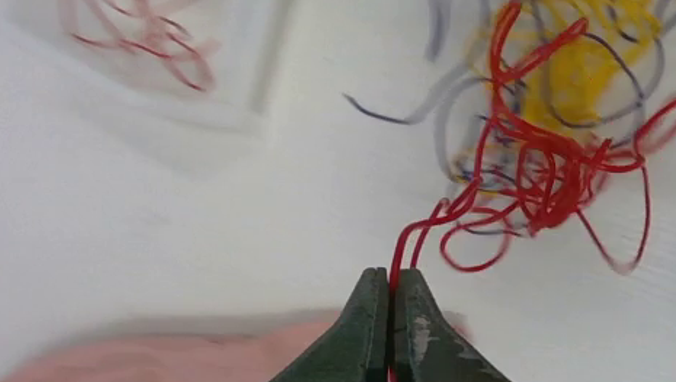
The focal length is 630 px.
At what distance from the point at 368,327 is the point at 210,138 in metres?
0.364

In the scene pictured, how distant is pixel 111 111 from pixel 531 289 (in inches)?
13.42

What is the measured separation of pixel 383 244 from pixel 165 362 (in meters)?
0.188

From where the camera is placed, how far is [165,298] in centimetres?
49.5

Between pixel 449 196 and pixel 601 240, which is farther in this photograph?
pixel 449 196

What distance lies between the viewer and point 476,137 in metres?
0.343

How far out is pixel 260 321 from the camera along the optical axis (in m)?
0.447

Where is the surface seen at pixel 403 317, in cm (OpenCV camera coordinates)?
(1.1, 2.1, 10.6)

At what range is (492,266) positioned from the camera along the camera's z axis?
1.145ft

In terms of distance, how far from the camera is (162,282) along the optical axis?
1.623ft

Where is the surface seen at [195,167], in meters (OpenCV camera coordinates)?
(-0.100, -0.016, 0.460)

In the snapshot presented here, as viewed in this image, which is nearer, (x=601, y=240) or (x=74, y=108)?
(x=601, y=240)

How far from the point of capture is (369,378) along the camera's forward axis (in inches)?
3.23

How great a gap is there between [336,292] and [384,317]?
12.04 inches

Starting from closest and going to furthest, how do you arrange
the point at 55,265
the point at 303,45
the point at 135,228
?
the point at 303,45
the point at 135,228
the point at 55,265

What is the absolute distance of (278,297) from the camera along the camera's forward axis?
0.435m

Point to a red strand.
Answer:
(399, 254)

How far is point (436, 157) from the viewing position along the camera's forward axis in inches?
14.10
